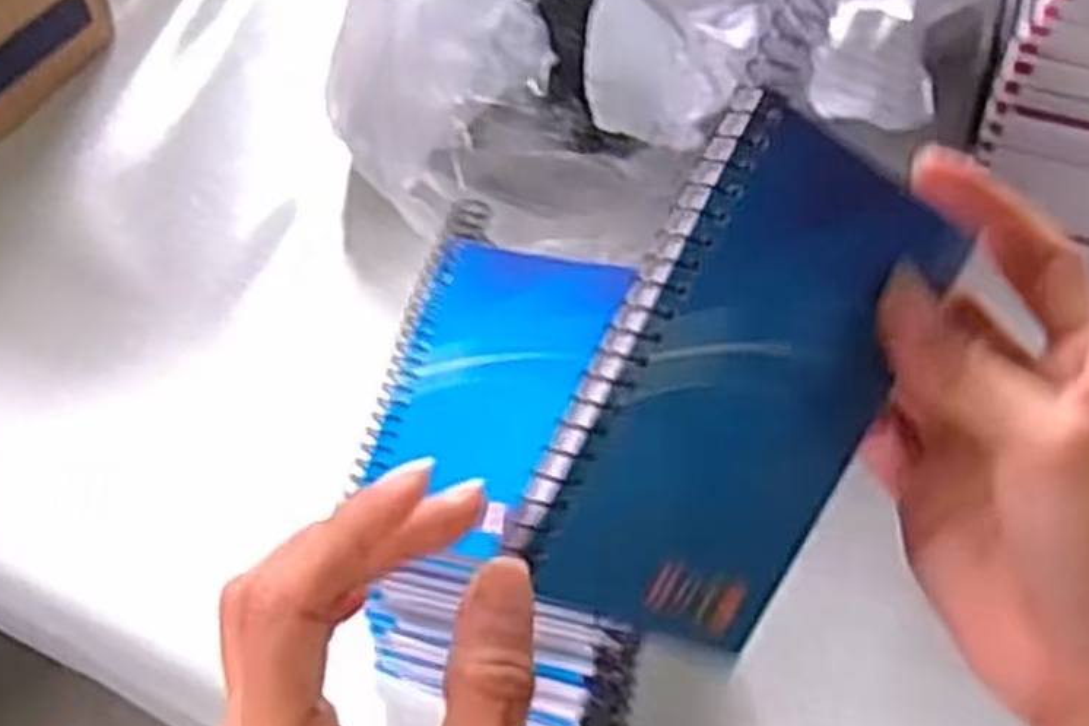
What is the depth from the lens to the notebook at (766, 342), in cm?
28.1
